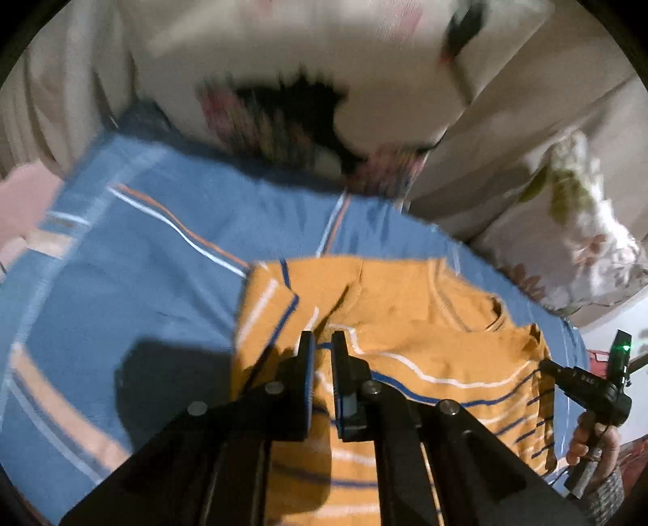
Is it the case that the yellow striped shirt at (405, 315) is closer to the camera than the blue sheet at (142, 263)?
nope
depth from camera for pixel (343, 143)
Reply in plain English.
230 millimeters, roughly.
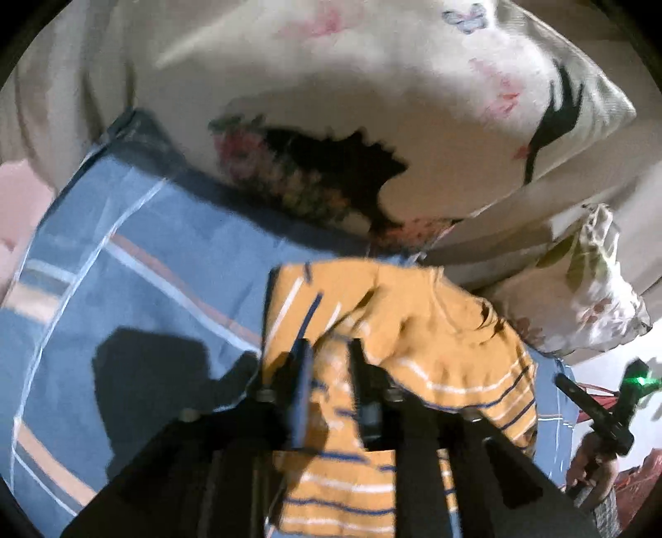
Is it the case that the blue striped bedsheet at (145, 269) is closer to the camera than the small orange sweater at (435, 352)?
yep
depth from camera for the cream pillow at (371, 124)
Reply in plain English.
124 millimeters, roughly.
